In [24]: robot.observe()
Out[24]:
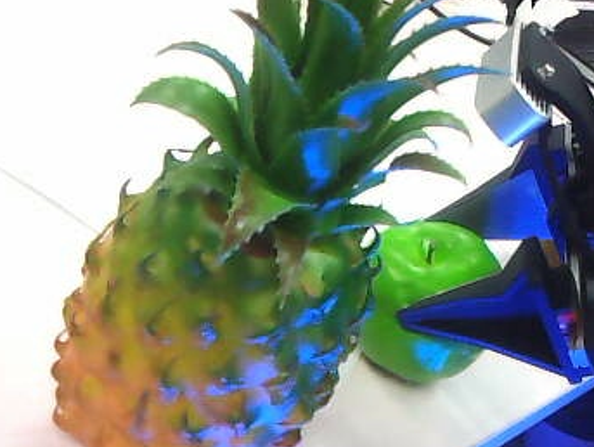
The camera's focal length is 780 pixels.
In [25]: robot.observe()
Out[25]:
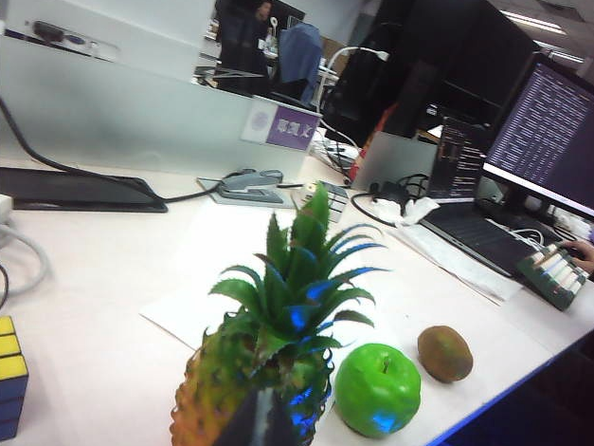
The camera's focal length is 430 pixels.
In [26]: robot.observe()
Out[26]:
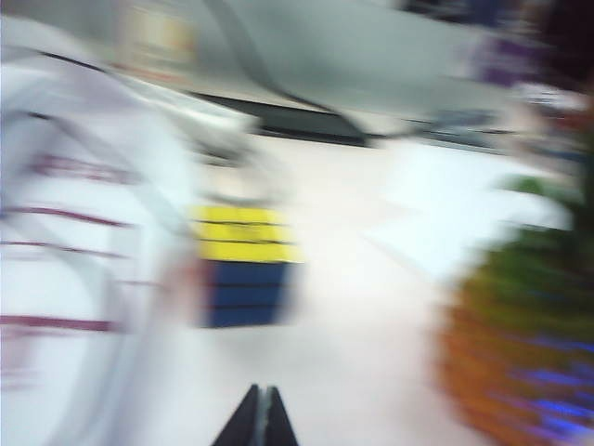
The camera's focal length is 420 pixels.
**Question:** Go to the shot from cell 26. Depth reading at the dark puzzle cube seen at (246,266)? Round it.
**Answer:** ~25 cm

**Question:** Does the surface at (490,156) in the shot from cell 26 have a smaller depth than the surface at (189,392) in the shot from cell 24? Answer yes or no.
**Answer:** no

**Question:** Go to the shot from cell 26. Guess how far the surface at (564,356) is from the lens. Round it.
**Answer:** ~20 cm

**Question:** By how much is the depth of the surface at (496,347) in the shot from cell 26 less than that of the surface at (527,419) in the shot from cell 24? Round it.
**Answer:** 20 cm

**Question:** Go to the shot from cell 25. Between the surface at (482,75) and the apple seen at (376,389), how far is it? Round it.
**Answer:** ~135 cm

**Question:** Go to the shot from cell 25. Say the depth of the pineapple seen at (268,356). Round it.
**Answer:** ~23 cm

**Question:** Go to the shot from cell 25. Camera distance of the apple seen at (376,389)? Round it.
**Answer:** ~37 cm

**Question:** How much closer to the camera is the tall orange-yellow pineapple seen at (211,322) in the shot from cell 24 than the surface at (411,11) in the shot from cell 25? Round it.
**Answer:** 88 cm

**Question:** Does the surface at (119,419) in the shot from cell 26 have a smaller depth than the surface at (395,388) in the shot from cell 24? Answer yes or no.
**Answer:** yes

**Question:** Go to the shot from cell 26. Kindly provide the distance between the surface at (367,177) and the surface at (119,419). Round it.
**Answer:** ~39 cm

